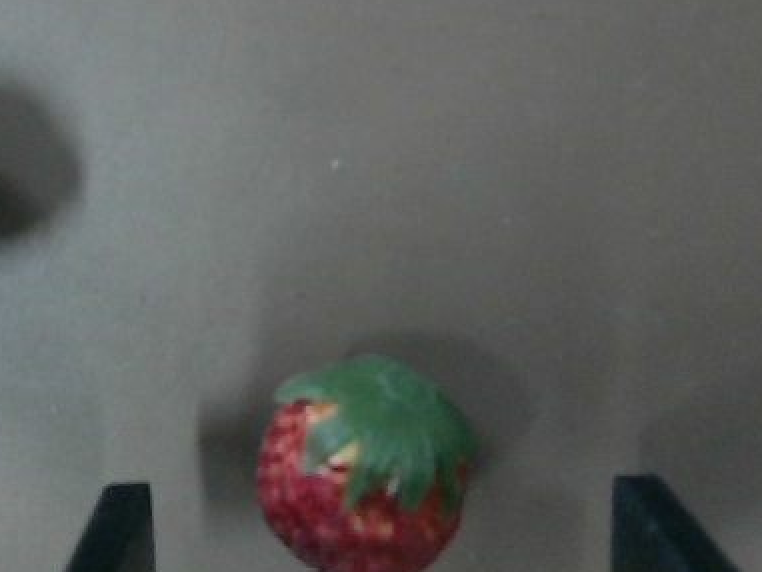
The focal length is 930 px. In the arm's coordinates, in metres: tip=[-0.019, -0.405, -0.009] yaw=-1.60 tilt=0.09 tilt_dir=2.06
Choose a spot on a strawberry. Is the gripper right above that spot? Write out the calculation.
Strawberry: pixel (367, 455)
Spot straight below the gripper: (379, 517)
Error right in the picture ≈ -0.002 m
Error up in the picture ≈ 0.024 m
Picture right, in the arm's axes = (cos(yaw), sin(yaw)) = (cos(-1.60), sin(-1.60)) = (-0.029, -1.000)
Picture up, in the arm's axes = (-sin(yaw), cos(yaw)) = (1.000, -0.029)
Move = error right × picture right + error up × picture up = -0.002 × (-0.029, -1.000) + 0.024 × (1.000, -0.029) = (0.024, 0.001) m
New position = tip + move = (-0.019, -0.405) + (0.024, 0.001) = (0.005, -0.404) m
Distance to move = √(0.024² + 0.001²) = 0.024 m
Lined up (within 0.02 m)? 0.024 ≥ 0.02, so no
